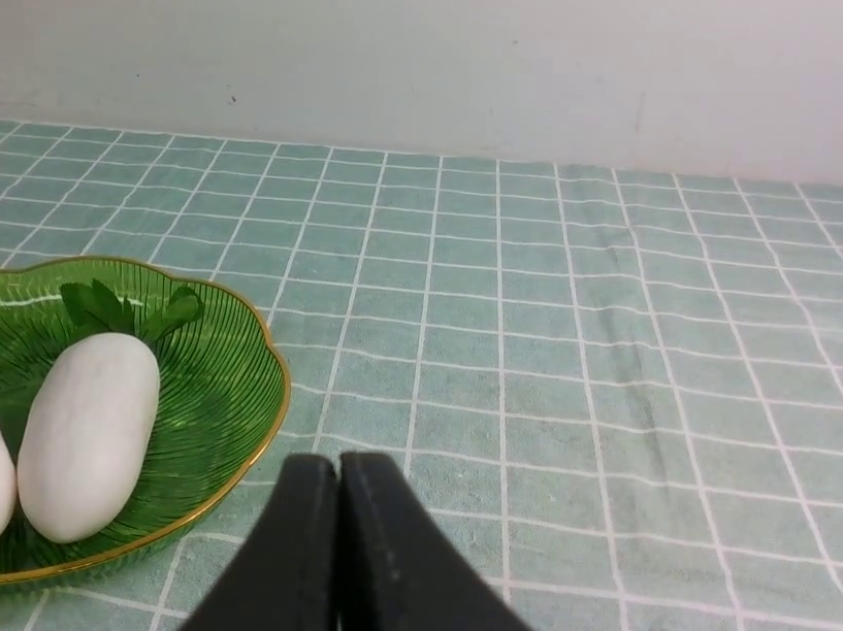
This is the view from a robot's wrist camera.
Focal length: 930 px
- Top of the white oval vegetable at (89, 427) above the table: 5.3 centimetres
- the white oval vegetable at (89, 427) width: 5.5 centimetres
